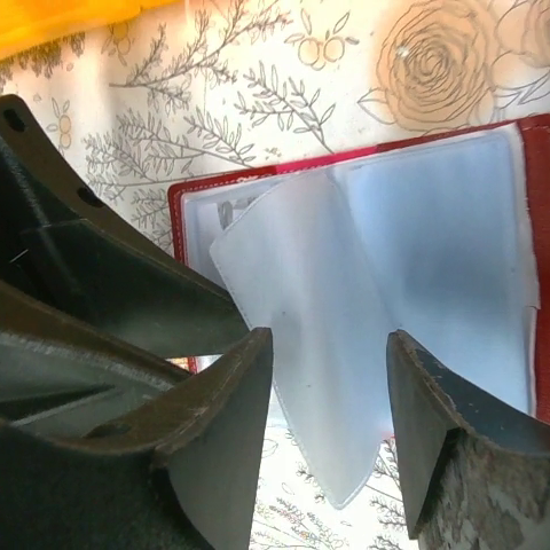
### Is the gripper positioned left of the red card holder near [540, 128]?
yep

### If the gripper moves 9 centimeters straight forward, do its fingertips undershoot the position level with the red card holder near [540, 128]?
nope

